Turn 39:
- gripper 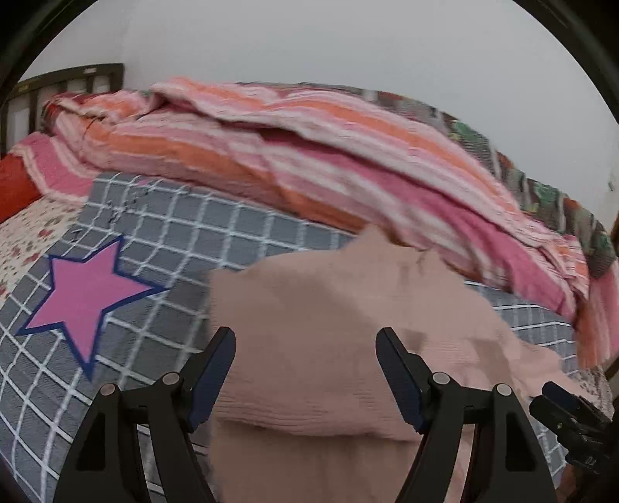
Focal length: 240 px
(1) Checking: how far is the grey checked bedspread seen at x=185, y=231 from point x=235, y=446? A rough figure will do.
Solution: 232 mm
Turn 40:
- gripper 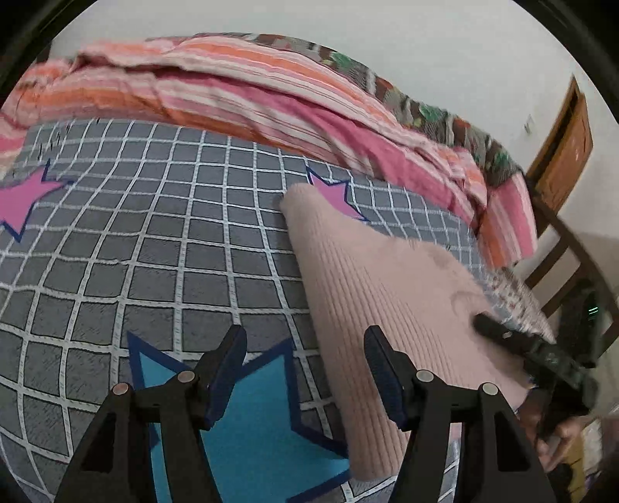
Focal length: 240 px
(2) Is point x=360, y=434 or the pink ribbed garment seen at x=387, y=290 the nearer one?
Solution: Point x=360, y=434
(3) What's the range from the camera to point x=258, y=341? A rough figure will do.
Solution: 158 mm
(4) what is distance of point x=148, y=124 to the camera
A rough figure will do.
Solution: 256 mm
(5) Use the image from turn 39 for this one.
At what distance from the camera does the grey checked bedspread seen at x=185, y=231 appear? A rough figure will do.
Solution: 256 mm
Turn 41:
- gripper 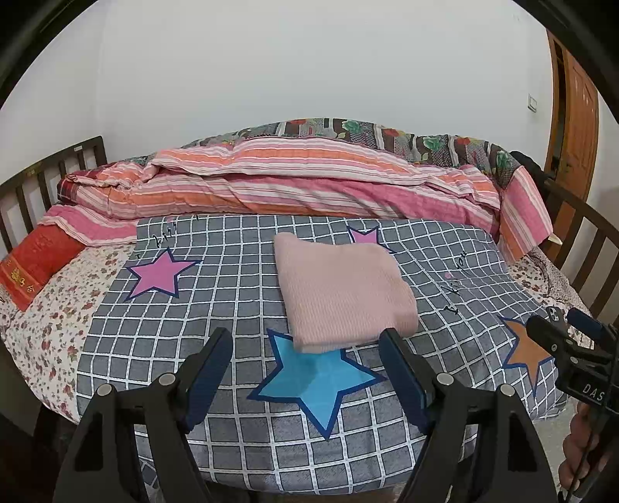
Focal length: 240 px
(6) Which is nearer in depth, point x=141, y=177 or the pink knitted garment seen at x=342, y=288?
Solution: The pink knitted garment seen at x=342, y=288
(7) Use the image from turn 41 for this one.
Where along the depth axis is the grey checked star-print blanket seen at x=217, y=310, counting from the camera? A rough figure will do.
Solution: 364 mm
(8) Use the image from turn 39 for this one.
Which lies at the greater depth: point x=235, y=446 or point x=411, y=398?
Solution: Point x=235, y=446
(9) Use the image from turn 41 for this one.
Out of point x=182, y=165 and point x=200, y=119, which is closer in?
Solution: Point x=182, y=165
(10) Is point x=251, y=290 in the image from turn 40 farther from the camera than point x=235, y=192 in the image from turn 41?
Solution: No
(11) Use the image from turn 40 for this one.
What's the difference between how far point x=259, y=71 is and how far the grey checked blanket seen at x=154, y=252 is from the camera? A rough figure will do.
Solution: 111 mm
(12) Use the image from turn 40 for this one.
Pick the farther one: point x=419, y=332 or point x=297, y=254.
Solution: Point x=297, y=254
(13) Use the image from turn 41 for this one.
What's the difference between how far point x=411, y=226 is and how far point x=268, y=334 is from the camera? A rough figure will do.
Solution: 234 mm
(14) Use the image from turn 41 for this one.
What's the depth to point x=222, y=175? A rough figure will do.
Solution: 563 mm
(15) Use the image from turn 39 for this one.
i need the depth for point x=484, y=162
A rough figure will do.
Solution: 339 mm
